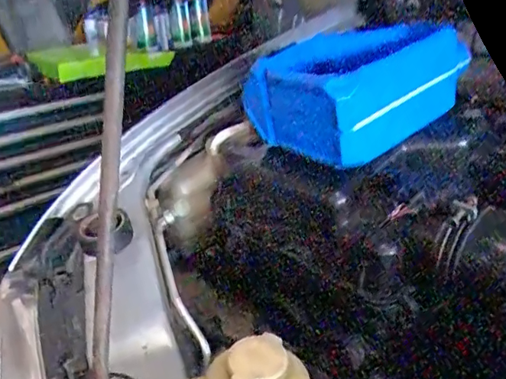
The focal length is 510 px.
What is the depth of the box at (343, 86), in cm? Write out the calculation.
Edge pixels: (242, 92), (470, 61)
True size ≈ 25.4 cm
Apparent size = √((470 - 242)² + (92 - 61)²) = 230 px
Depth = focal length · true size / apparent size = 510 · 25.4 / 230 = 56.3 cm
